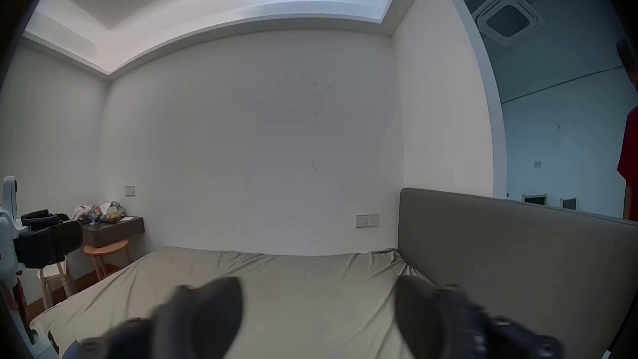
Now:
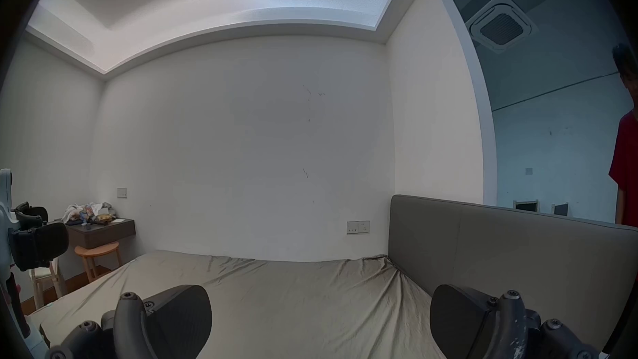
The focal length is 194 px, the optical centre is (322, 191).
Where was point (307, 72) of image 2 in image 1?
[313, 65]
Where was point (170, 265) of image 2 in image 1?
[179, 262]
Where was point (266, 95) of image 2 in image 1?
[273, 90]
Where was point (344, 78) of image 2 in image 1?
[351, 70]
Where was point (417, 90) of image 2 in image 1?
[425, 82]
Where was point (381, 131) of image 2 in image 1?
[390, 123]
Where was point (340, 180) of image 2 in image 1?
[348, 173]
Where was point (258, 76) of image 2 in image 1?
[264, 71]
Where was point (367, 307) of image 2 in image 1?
[377, 301]
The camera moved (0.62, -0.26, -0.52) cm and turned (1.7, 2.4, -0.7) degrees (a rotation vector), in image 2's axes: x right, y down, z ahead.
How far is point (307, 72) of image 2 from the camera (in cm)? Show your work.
In image 1: (313, 65)
Lens distortion: too large to triangulate
Depth ≈ 134.5 cm
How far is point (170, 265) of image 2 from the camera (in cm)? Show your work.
In image 1: (179, 262)
Lens distortion: too large to triangulate
Depth ≈ 102.6 cm
